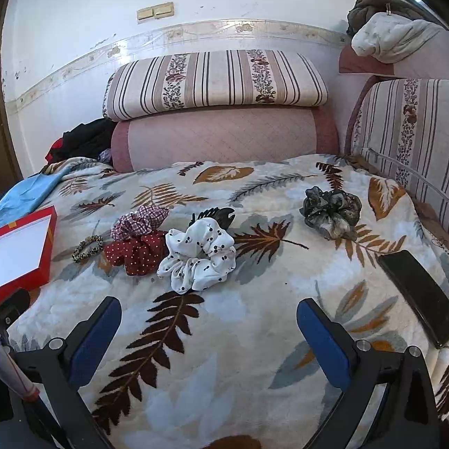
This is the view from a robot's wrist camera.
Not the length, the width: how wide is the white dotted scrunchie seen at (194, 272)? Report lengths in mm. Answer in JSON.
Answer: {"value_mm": 63}
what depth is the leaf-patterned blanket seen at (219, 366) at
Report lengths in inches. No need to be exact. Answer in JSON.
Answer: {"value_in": 6}
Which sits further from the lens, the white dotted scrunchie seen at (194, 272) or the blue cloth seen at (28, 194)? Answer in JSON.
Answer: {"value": "blue cloth"}
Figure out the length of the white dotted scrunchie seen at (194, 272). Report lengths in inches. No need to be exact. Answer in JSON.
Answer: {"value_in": 4}
